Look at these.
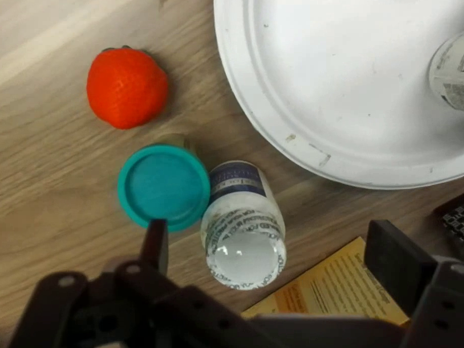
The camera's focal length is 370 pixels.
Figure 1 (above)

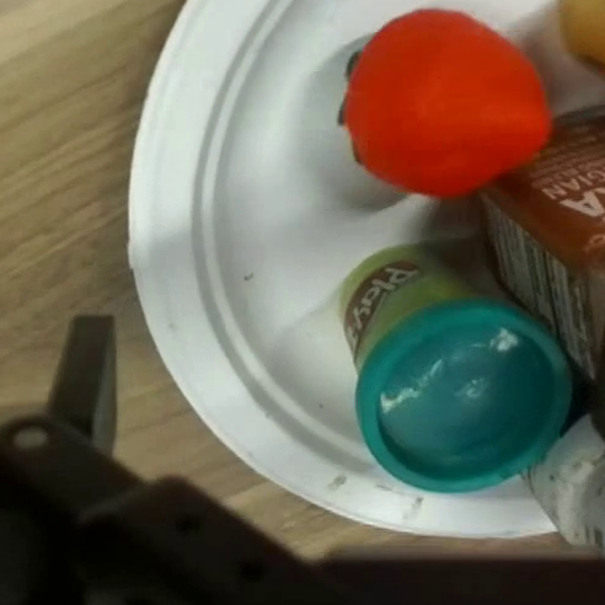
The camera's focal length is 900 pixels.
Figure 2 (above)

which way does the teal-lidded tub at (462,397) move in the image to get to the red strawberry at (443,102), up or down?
up
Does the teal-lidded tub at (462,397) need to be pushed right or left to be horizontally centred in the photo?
left
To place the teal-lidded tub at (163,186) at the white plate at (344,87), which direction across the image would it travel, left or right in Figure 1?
right
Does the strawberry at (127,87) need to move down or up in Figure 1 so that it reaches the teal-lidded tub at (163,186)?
down
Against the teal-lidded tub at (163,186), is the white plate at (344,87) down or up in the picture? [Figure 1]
up
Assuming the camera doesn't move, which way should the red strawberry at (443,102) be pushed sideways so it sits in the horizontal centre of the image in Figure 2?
left
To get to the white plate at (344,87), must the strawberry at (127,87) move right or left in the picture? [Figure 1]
right
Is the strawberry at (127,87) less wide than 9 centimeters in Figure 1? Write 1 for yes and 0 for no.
1
